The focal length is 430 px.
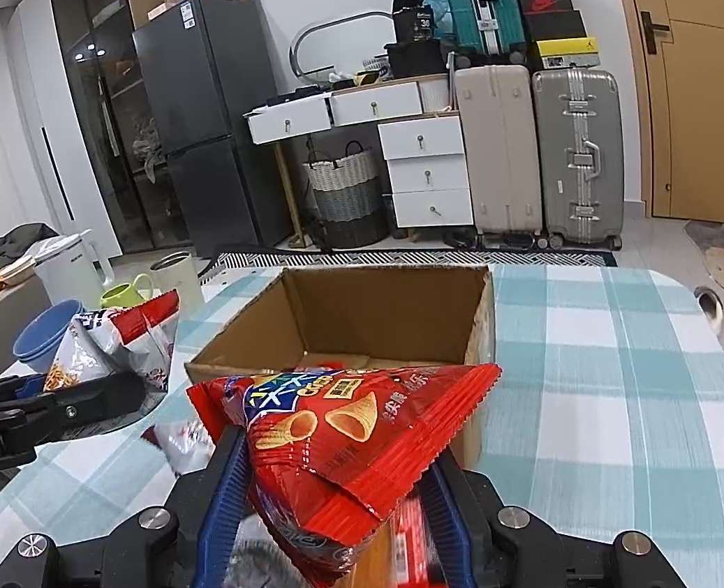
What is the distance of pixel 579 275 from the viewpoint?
60.4cm

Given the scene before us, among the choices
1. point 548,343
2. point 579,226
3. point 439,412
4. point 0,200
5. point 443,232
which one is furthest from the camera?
point 0,200

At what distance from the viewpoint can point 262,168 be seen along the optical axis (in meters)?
2.840

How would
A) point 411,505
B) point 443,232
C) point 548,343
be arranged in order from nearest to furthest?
point 411,505
point 548,343
point 443,232

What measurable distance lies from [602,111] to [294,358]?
2023 millimetres

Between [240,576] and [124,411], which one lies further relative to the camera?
[240,576]

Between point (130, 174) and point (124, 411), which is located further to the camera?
point (130, 174)

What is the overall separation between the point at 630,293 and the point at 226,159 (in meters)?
2.631

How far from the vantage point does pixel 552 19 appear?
1.746 m

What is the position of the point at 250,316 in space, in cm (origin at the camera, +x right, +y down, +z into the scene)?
(-10.9, 2.1, 41.3)

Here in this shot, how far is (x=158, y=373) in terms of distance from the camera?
0.212m

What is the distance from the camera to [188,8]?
2.181 meters

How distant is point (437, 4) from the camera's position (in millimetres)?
1914

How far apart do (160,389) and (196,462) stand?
10.4 cm

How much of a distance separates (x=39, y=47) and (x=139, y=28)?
4.925 feet

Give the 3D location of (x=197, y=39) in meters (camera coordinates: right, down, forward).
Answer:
(-1.021, -1.690, 2.285)

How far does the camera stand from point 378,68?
222.6 cm

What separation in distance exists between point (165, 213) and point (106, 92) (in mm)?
1270

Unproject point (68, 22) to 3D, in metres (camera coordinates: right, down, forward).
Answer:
(-2.555, -2.556, 2.595)

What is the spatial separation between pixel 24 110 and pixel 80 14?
1.178 metres

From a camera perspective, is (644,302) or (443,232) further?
(443,232)

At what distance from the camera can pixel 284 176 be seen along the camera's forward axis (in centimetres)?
282.6

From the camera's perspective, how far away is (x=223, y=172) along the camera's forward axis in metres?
2.720
